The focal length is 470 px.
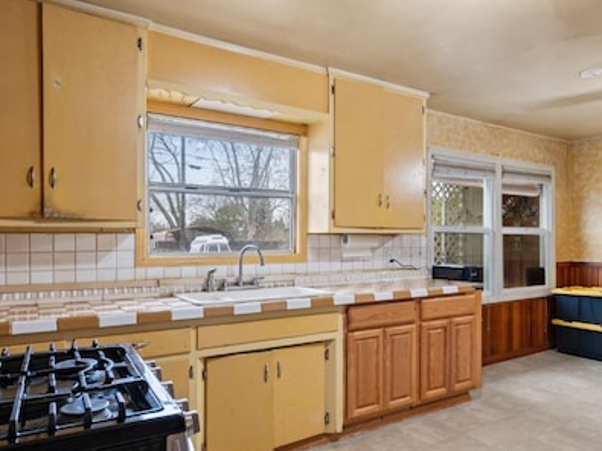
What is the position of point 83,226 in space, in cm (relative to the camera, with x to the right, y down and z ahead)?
(-104, 1, 241)

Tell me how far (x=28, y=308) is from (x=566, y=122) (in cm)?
458

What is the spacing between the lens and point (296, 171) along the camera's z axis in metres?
3.42

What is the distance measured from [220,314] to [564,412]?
2.48 metres

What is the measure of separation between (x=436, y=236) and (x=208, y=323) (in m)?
2.59

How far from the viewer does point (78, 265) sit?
2643mm

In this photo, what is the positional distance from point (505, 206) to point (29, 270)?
4.15m

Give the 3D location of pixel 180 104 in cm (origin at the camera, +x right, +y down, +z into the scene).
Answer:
(-70, -72, 296)

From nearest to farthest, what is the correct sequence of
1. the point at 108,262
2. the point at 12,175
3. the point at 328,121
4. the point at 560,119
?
the point at 12,175, the point at 108,262, the point at 328,121, the point at 560,119

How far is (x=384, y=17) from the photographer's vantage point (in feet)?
8.12

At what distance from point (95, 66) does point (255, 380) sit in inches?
68.8

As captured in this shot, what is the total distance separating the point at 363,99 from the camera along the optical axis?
3353mm

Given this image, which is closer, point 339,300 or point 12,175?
point 12,175

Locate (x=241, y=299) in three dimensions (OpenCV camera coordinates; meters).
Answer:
(-0.32, 0.41, 2.63)

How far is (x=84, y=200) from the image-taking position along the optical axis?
7.88 feet

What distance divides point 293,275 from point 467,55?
182cm

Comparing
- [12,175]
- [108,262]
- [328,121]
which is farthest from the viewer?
[328,121]

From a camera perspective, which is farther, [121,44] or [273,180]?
[273,180]

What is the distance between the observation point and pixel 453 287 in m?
3.27

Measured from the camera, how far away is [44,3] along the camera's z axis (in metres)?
2.34

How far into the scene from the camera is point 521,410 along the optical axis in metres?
3.14

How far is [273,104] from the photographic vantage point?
298 centimetres

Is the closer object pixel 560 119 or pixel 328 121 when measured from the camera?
pixel 328 121
